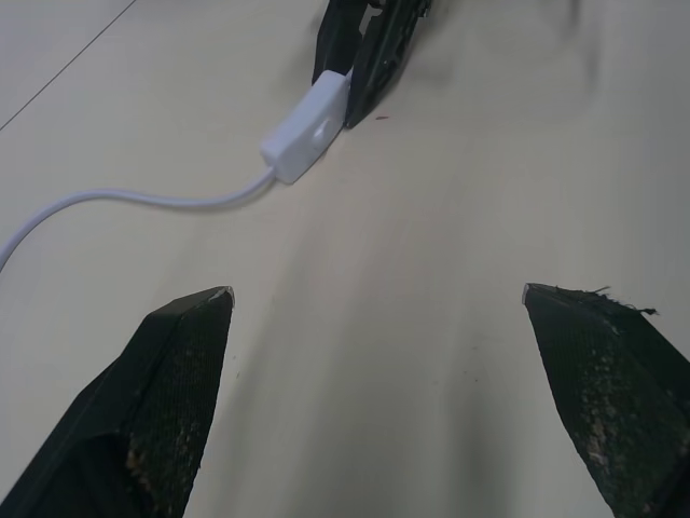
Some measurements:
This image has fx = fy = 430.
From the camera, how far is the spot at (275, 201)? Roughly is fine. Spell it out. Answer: Twenty-one centimetres
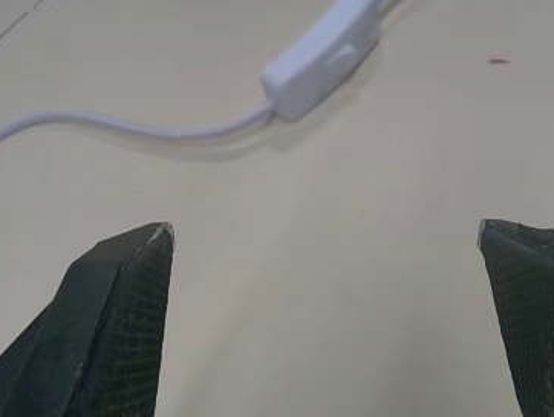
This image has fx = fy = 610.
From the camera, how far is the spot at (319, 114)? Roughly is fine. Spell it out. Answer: Twenty-four centimetres
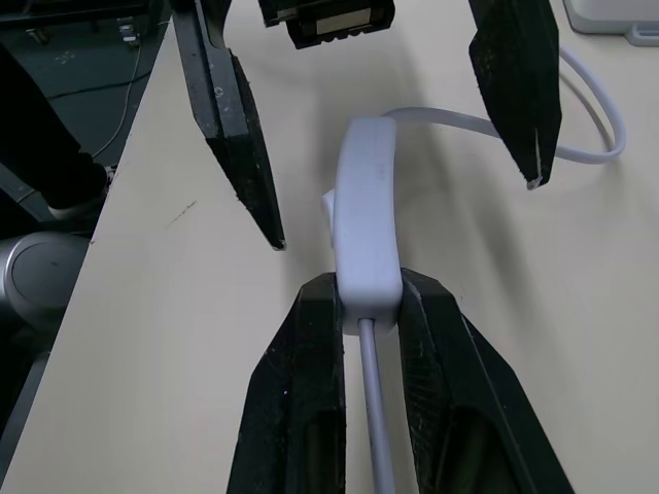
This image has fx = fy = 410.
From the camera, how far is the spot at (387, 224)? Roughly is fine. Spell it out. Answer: Nine centimetres
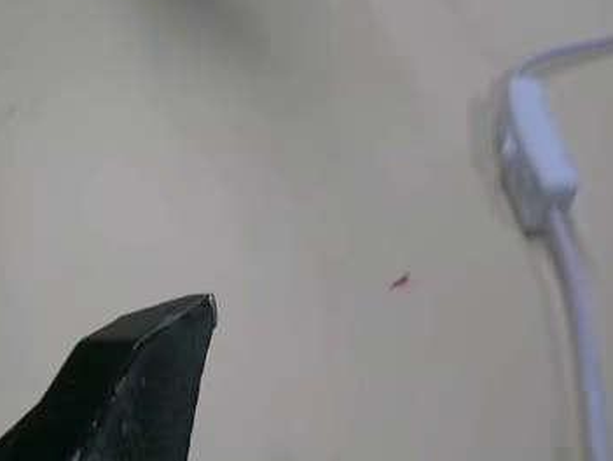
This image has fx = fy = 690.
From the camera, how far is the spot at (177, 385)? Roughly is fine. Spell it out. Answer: Nine centimetres
